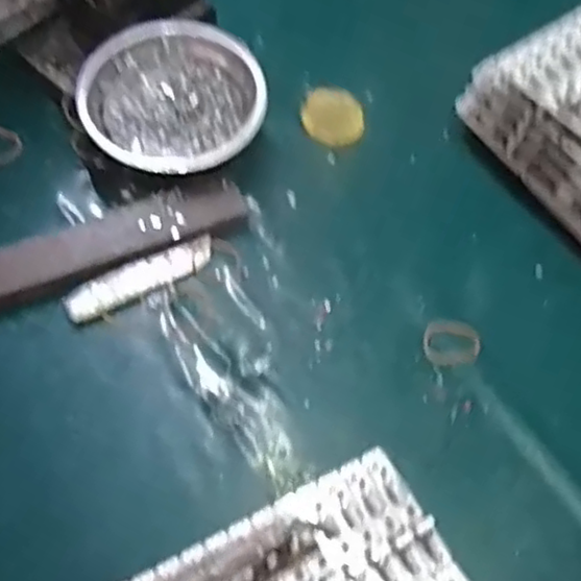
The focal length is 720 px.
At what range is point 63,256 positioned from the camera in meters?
0.454

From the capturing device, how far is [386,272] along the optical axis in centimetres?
49.7

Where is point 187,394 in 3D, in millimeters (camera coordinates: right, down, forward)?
(-64, 64, 429)

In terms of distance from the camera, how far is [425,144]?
1.800ft

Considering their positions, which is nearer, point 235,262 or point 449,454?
point 449,454

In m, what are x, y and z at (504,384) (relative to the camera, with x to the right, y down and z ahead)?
(0.132, 0.060, 0.460)

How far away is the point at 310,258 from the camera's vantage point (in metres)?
0.496

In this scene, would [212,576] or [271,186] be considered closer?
[212,576]

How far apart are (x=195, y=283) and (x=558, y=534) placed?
0.265m

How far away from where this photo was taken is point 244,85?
0.524 metres

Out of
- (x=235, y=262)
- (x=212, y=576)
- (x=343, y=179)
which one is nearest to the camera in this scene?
(x=212, y=576)

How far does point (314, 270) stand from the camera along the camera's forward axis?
49.1cm

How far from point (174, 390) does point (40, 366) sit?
3.41 inches

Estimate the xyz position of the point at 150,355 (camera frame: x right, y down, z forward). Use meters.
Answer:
(-0.088, 0.041, 0.440)

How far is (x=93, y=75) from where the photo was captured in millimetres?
509

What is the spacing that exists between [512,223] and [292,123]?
171 millimetres

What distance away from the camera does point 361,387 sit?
0.443 meters

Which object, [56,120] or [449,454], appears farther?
[56,120]

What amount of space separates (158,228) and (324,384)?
0.149 m

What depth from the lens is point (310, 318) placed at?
463 millimetres

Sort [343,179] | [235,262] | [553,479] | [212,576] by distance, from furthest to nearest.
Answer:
[343,179] → [235,262] → [553,479] → [212,576]

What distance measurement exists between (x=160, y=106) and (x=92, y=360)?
0.203 meters

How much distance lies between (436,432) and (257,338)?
0.124m
